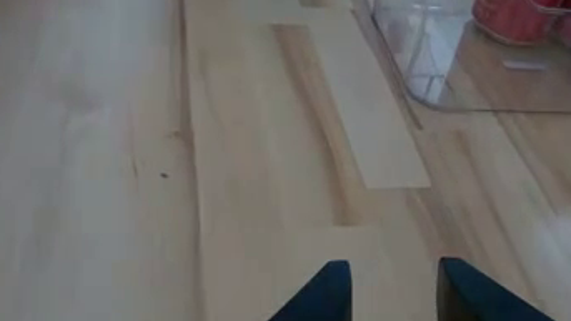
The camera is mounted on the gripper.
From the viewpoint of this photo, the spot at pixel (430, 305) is 25.4 centimetres away.
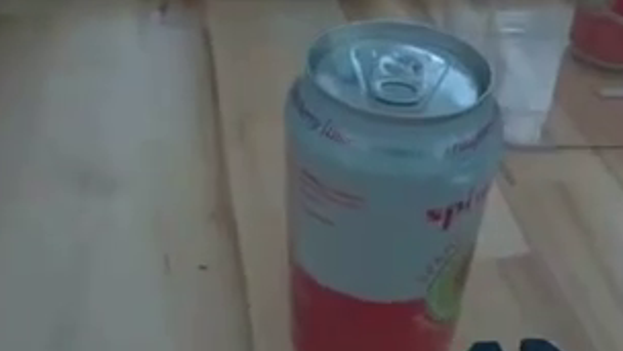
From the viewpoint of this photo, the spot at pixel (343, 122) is 18.6 centimetres away.
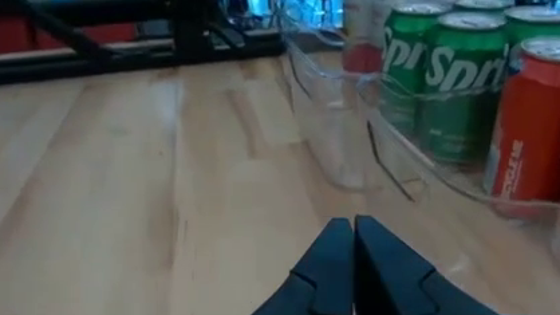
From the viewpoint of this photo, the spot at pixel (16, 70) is 68.0 centimetres away.
